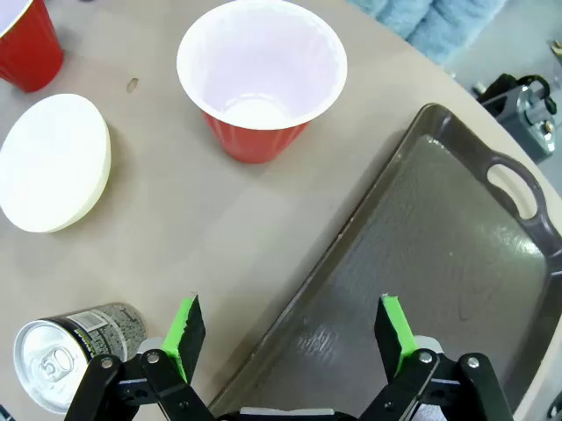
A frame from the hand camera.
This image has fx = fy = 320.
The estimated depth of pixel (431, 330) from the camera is two hundred forty-nine millimetres.
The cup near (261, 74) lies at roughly two hundred thirty-six millimetres from the camera.
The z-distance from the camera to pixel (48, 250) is two hundred twenty-six millimetres.
